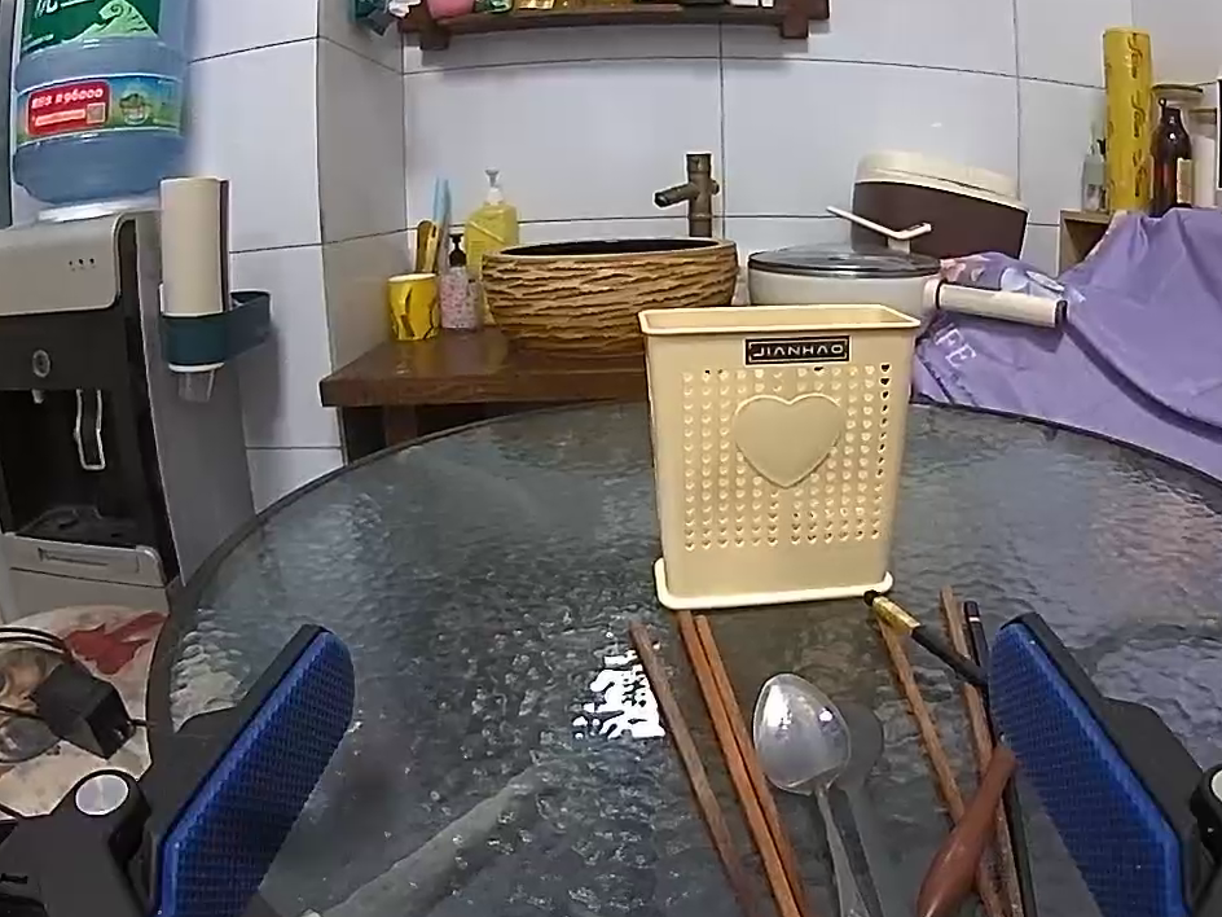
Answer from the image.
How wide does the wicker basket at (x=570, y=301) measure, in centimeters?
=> Approximately 15.2 cm
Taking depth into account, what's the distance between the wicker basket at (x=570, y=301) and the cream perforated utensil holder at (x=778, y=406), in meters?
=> Approximately 0.683 m
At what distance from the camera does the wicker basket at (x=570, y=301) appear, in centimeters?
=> Approximately 104.2 cm
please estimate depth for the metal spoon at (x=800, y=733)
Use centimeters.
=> Approximately 29.1 cm
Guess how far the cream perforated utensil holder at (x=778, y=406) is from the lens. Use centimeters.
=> Approximately 39.9 cm
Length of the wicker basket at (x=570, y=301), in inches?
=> Approximately 13.6 in
